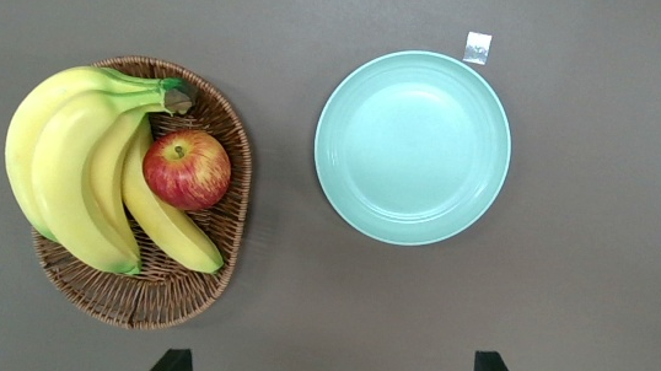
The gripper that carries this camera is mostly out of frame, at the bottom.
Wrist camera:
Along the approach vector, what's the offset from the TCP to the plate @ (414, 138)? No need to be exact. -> 34 cm
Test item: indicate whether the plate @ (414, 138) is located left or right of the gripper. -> right
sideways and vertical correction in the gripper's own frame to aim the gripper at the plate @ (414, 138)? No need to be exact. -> 6 cm to the right / 8 cm up
